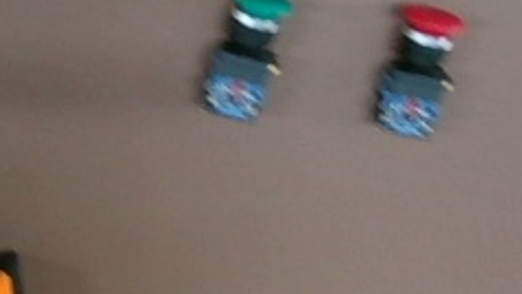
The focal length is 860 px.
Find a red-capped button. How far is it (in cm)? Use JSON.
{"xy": [430, 21], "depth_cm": 52.3}
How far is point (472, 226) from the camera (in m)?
0.595
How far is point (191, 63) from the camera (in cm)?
54.5
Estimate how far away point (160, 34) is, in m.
0.538
